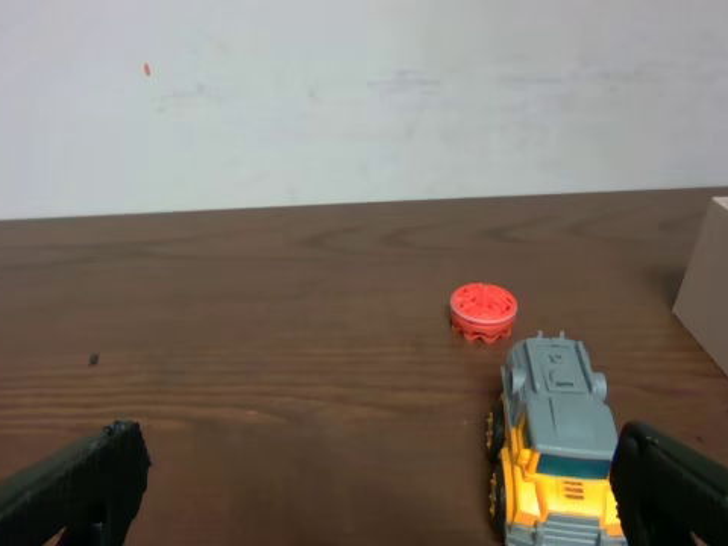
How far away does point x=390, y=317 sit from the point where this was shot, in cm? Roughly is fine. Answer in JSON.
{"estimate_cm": 41}
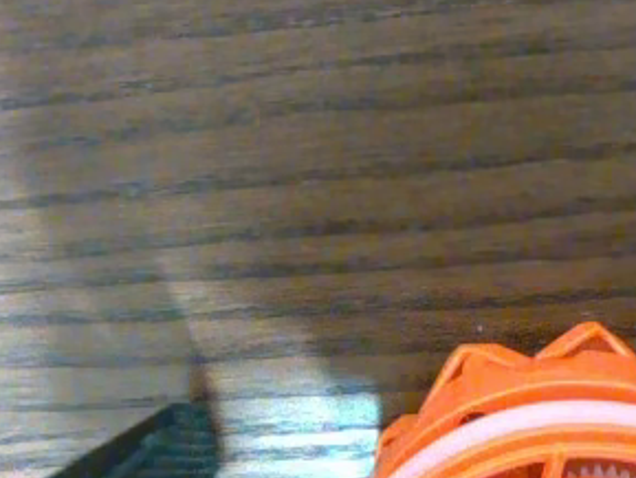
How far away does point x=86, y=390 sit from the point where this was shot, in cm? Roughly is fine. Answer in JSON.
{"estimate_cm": 11}
